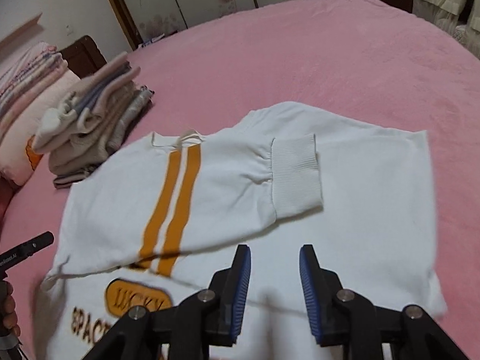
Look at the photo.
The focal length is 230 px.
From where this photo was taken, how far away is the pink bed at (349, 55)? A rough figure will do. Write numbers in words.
three hundred fifty-nine millimetres
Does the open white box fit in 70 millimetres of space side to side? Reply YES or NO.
no open white box visible
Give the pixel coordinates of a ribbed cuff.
(296, 172)
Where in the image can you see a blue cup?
not visible
